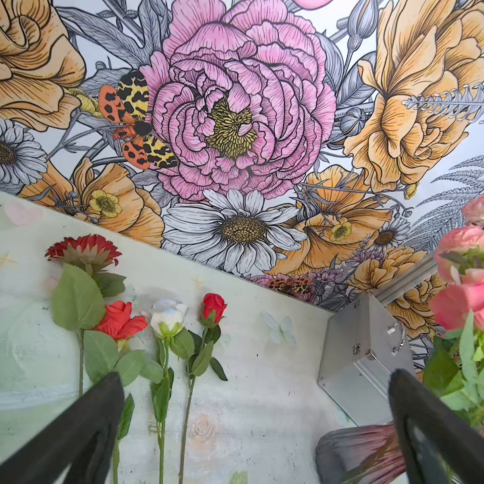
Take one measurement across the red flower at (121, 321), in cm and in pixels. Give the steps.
Actual size ≈ 5.4 cm
Opposite edges: (106, 313), (139, 331)
Apparent size = √((139 − 106)² + (331 − 313)²) = 38 px
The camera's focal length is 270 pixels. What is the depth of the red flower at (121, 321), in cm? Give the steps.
Distance from the camera = focal length × actual size ÷ apparent size = 270 × 5.4 ÷ 38 = 38.4 cm
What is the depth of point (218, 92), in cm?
43.8
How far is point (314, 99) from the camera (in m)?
0.472
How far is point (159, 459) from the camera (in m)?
0.373
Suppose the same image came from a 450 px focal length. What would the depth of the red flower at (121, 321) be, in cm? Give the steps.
Distance from the camera = focal length × actual size ÷ apparent size = 450 × 5.4 ÷ 38 = 63.9 cm
